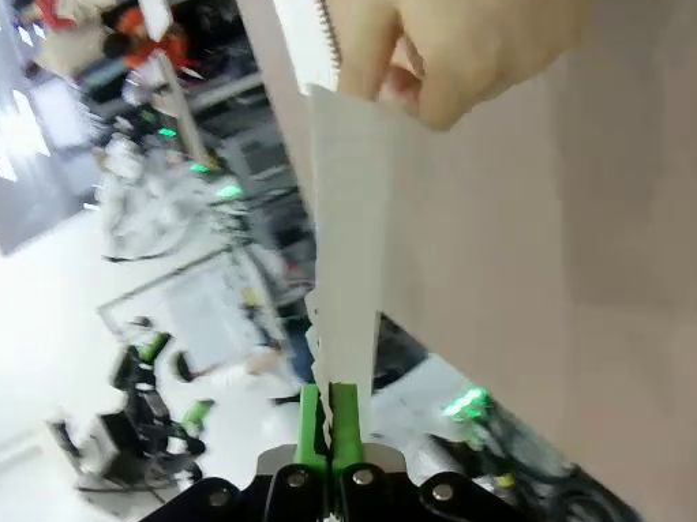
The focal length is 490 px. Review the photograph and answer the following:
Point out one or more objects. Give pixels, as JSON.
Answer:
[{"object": "sheet", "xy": [344, 252]}]

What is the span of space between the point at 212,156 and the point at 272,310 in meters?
0.95

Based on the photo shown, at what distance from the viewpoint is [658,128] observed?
0.720ft

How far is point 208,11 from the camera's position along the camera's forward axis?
2888 millimetres

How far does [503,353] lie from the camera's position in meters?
0.48

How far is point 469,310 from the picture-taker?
1.678 feet

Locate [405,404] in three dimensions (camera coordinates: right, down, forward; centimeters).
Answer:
(10.3, 25.6, 85.9)

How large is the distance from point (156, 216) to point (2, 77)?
2.85m

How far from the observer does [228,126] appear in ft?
7.96

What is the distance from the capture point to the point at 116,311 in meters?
3.45

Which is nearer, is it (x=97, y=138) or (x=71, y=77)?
(x=71, y=77)

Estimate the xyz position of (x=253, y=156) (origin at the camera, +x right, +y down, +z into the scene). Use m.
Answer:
(-0.467, -0.517, 2.371)

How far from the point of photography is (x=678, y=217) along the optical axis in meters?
0.23

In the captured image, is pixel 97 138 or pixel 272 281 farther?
pixel 97 138

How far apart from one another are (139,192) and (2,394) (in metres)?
2.65

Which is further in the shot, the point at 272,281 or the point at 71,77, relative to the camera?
the point at 71,77

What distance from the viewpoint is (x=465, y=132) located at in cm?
38.1

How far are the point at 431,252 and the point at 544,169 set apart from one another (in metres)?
0.23
